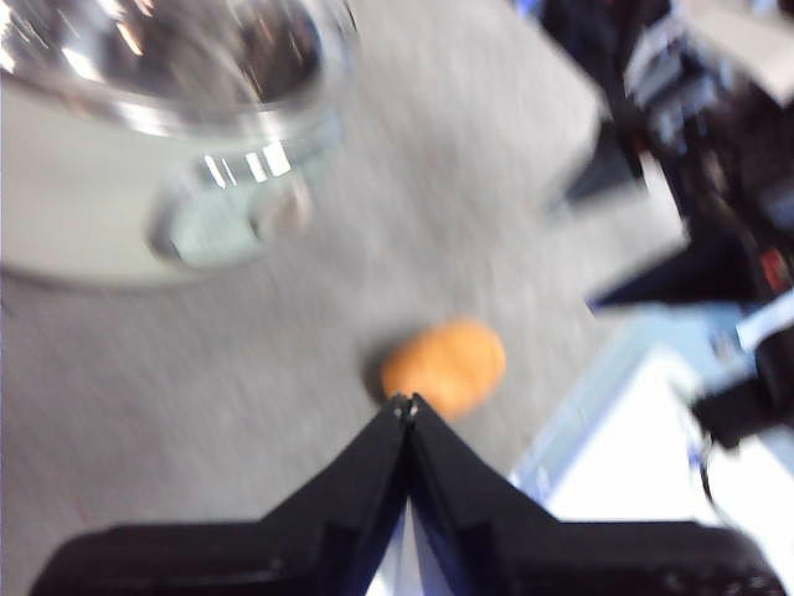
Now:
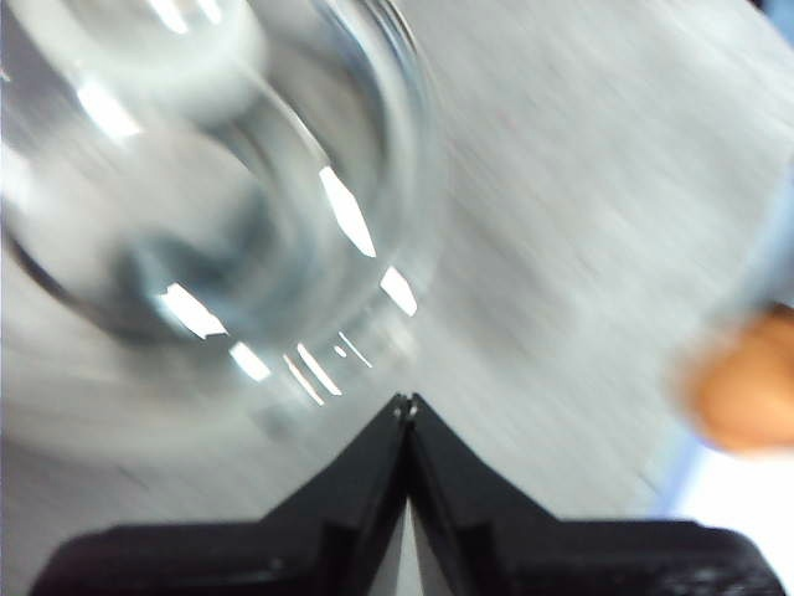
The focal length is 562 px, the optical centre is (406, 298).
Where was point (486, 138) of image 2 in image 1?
[411, 154]
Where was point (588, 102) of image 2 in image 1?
[502, 154]
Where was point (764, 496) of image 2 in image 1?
[655, 494]
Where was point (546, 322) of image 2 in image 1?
[451, 299]
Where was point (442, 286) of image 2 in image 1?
[357, 248]
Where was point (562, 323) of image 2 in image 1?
[466, 304]
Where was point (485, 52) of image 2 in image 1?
[417, 99]
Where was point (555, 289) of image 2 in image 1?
[462, 277]
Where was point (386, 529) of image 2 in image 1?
on the gripper
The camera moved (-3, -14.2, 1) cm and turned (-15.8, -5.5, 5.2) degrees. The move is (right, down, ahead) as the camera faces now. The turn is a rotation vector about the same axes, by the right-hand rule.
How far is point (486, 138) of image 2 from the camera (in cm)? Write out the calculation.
Same point in image 1: (411, 154)
Lens distortion: small
Without the rotation = (411, 154) rotated by (15.8, 5.5, -5.2) degrees = (447, -32)
Disparity in y = -32 - 138 = -170 px
Pixels from centre = -32 - 298 = -330 px
Depth = (focal length * move down - pixels from centre * move ahead) / disparity = (562 * (-14.2) - (-330) * 1) / (-170) = (-7980.4 - (-330)) / (-170) = -7650.4 / (-170) = 45.0 cm
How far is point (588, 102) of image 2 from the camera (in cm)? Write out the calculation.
Same point in image 1: (502, 154)
Lens distortion: small
Without the rotation = (502, 154) rotated by (15.8, 5.5, -5.2) degrees = (551, -47)
Disparity in y = -47 - 102 = -149 px
Pixels from centre = -47 - 298 = -345 px
Depth = (focal length * move down - pixels from centre * move ahead) / disparity = (562 * (-14.2) - (-345) * 1) / (-149) = (-7980.4 - (-345)) / (-149) = -7635.4 / (-149) = 51.2 cm
